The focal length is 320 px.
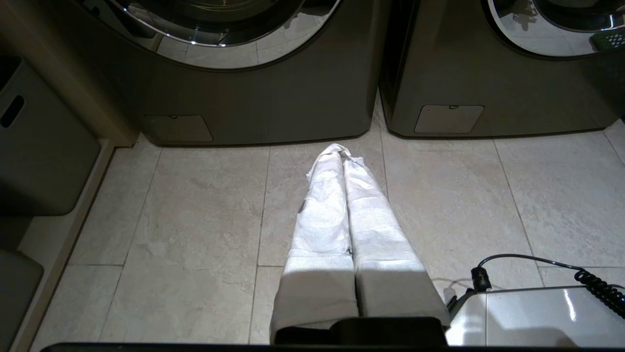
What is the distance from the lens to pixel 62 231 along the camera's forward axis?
82.5cm

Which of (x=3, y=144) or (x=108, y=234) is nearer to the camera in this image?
(x=3, y=144)

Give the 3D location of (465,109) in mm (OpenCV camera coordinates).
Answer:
(404, -189, 838)

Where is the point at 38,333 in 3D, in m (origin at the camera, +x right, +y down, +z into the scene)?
(-0.650, 0.361, 0.737)

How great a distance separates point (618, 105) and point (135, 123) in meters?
1.327

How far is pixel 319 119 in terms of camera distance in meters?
0.884

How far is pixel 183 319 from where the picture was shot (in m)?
0.736

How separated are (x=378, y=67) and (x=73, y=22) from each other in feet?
2.183

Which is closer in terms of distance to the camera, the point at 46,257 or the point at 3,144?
the point at 3,144

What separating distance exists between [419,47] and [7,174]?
3.021 ft

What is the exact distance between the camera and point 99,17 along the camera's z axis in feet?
2.020

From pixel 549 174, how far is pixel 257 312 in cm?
86.2

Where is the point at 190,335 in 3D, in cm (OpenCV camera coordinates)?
(-28.1, 35.4, 71.6)

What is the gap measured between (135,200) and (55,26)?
458 mm

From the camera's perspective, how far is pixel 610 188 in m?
0.838

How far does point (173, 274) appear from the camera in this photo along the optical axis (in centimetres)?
79.2

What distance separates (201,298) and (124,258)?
246 millimetres

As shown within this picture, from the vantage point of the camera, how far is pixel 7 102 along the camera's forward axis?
644 mm

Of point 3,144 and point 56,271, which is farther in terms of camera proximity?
point 56,271

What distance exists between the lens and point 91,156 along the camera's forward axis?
0.898 meters

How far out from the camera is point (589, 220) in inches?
31.36
